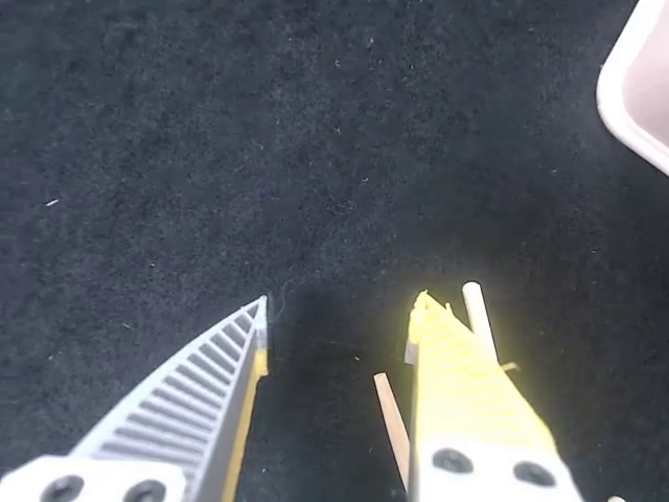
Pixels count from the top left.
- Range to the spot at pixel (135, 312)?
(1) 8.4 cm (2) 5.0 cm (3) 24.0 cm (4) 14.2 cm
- 4
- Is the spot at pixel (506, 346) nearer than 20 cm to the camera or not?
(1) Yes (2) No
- 1
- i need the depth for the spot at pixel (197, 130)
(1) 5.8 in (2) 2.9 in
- 1
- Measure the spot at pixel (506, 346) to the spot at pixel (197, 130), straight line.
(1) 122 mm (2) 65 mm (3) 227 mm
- 1
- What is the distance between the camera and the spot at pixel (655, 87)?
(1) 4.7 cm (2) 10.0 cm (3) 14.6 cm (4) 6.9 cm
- 3
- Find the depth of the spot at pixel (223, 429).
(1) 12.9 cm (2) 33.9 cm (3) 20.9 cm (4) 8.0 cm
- 4
